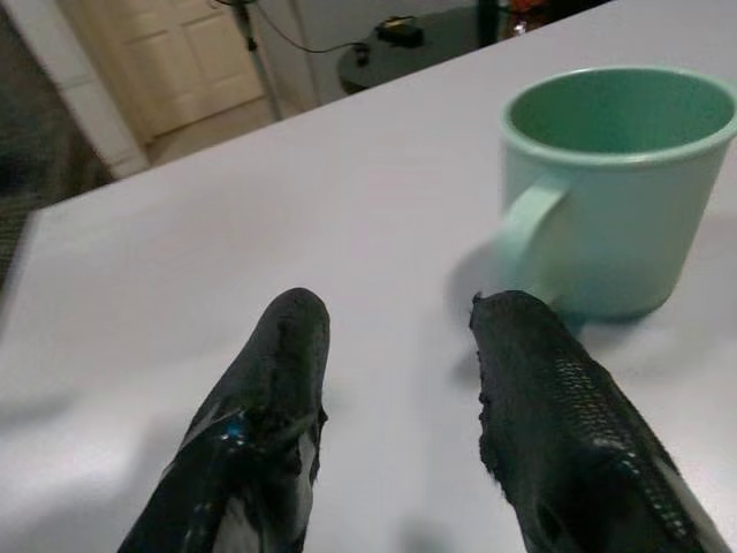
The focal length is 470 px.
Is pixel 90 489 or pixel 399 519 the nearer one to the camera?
pixel 399 519

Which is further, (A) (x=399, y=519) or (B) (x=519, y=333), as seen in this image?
(A) (x=399, y=519)

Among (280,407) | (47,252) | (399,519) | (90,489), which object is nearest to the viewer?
(280,407)

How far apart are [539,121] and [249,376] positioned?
192 millimetres

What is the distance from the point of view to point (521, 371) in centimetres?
7.1

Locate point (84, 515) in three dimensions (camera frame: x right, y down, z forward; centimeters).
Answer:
(-11.6, 9.9, 19.0)

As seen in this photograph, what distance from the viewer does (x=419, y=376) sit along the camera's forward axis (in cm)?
19.8

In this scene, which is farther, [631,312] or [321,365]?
[631,312]

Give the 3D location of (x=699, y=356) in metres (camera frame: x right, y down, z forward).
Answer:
(0.129, 0.033, 0.182)

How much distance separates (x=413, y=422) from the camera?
18.2 cm

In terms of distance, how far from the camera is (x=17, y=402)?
24.5 cm

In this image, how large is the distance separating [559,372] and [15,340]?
328mm

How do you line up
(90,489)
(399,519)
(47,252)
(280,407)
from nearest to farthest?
(280,407)
(399,519)
(90,489)
(47,252)

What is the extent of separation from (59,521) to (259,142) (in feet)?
1.005

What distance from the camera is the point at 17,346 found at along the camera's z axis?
280 mm

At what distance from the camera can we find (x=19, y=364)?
0.877 ft

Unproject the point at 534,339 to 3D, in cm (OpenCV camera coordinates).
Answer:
(2.6, 1.0, 7.3)

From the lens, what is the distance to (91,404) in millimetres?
231

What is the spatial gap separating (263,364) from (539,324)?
0.145 ft

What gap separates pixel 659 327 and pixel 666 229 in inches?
1.89

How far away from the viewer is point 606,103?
0.215 m

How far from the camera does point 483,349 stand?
0.090 metres

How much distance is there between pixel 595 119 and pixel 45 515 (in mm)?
298
